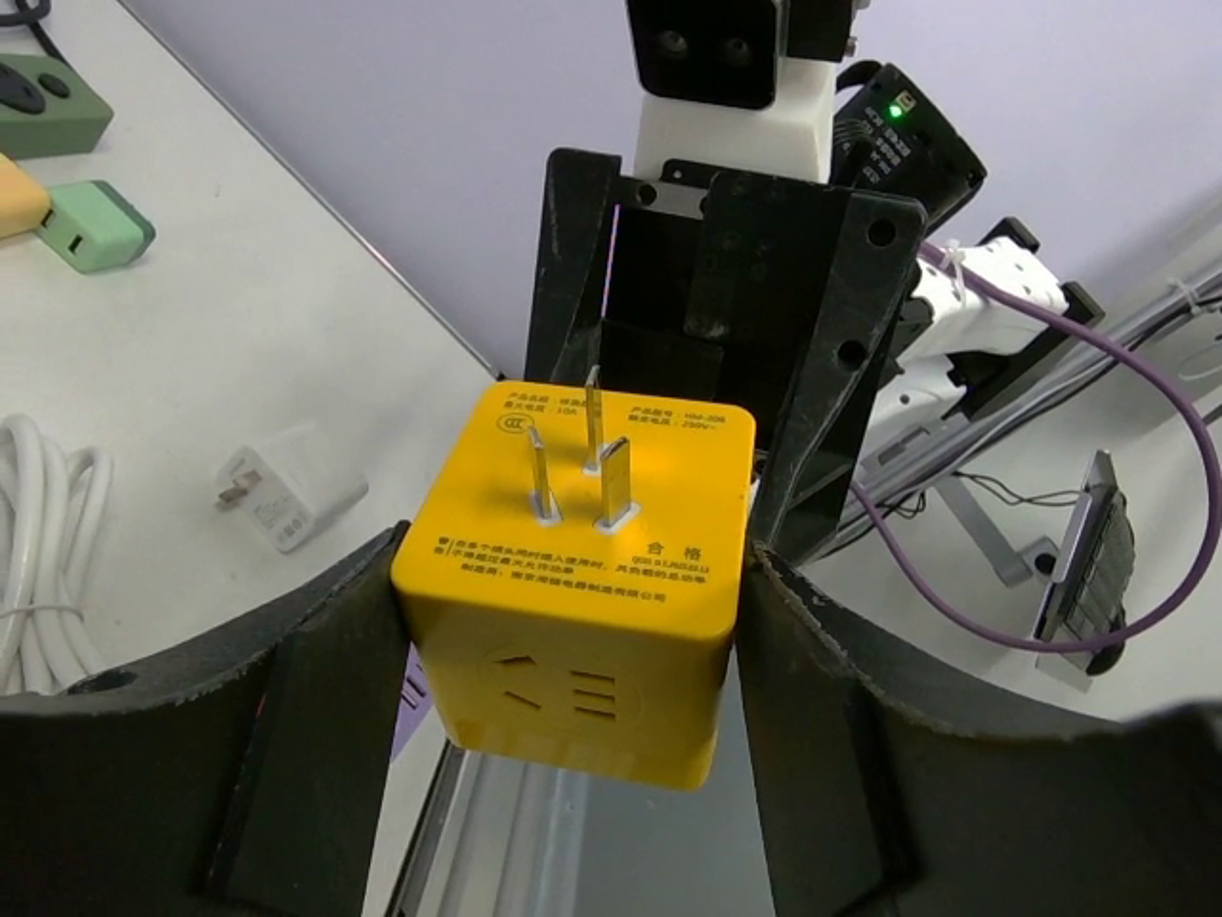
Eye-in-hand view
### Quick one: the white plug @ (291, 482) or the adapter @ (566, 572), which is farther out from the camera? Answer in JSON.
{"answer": "white plug"}

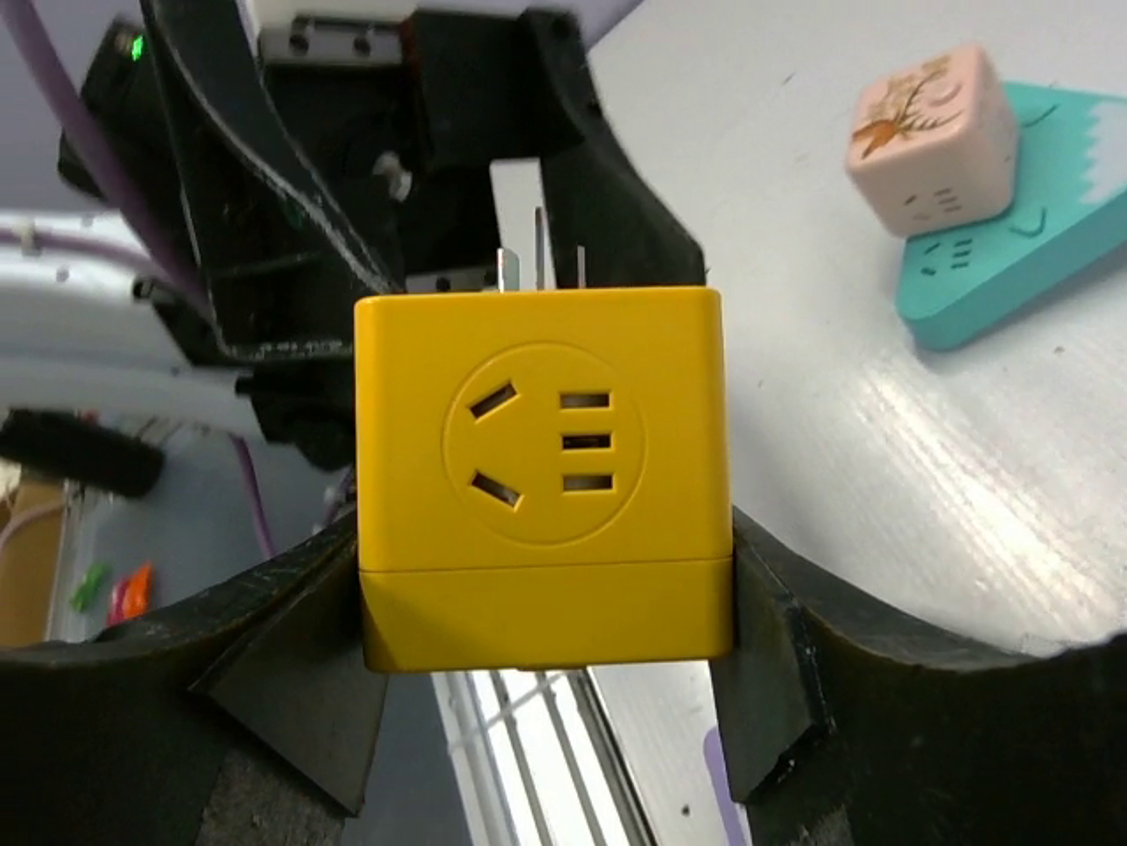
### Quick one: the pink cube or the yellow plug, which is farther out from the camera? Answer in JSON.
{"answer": "pink cube"}

